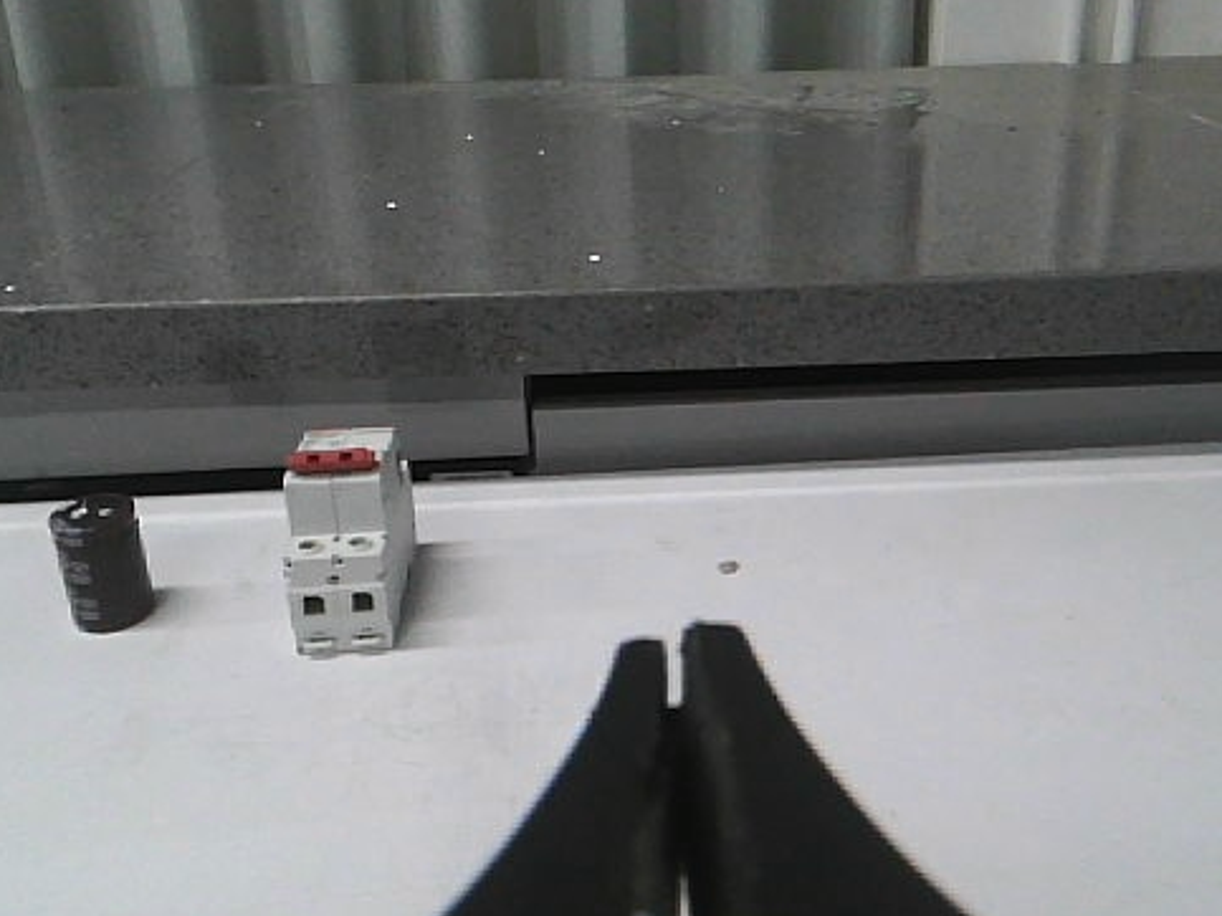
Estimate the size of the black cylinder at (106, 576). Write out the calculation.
True size ≈ 5.2 cm
Edge pixels: (86, 496), (120, 628)
Size in pixels = √((120 - 86)² + (628 - 496)²) = 136 px
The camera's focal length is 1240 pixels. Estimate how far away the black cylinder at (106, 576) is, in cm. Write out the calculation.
Depth = focal length × true size / size in pixels = 1240 × 5.2 / 136 = 47.4 cm
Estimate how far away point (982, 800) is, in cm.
38.5
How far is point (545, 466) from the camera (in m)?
0.597
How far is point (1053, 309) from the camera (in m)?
0.564
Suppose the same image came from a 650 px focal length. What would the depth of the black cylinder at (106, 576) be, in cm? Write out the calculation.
Depth = focal length × true size / size in pixels = 650 × 5.2 / 136 = 24.9 cm
